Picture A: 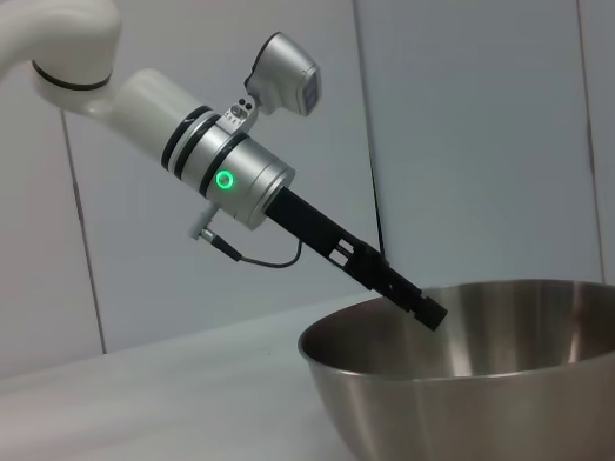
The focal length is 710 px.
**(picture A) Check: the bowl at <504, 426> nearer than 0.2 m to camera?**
No

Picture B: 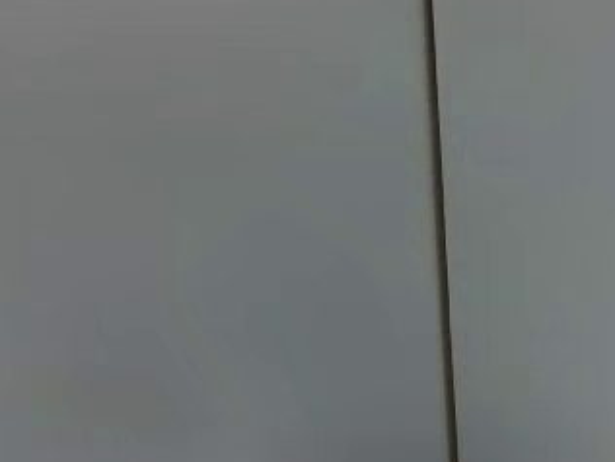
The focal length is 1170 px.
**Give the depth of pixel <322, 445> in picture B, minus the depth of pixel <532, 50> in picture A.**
-0.272 m

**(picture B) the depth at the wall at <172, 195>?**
0.471 m

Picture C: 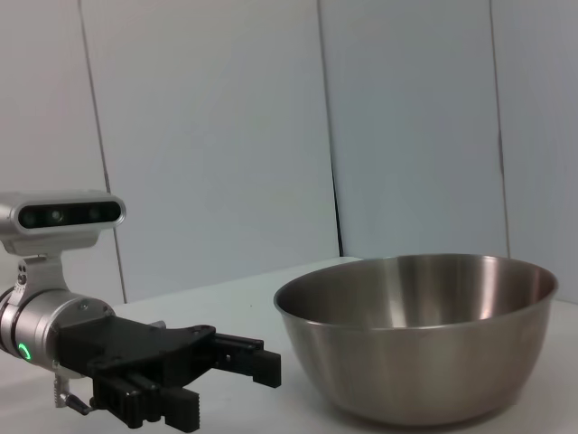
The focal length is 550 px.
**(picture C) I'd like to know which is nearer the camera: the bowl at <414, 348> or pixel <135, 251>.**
The bowl at <414, 348>

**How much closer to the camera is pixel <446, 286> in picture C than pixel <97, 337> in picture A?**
0.372 m

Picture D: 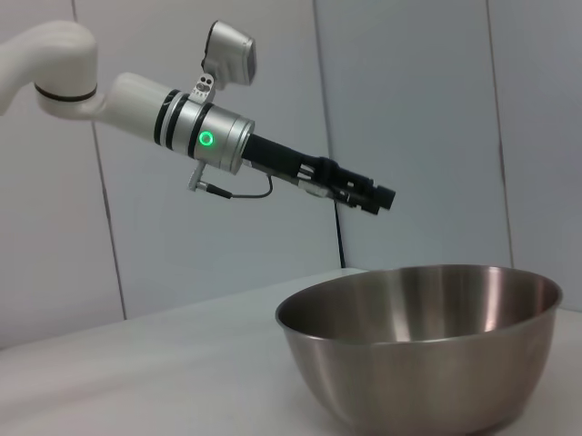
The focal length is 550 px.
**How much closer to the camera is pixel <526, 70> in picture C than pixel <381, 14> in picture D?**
0.213 m

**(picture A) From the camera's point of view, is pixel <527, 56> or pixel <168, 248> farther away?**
Pixel <168, 248>

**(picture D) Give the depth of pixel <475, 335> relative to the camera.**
0.353 m

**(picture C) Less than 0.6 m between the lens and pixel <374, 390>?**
Yes

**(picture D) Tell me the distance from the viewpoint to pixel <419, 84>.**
0.812 m

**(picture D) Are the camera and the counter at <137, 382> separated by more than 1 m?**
No

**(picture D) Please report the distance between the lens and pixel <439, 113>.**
0.785 m

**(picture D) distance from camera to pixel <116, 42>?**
0.855 m

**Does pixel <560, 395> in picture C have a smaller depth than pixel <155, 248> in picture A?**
Yes

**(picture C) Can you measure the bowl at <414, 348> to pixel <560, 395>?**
0.152 m

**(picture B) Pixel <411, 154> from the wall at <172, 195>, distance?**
0.099 m

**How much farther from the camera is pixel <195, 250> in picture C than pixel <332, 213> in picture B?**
0.474 m

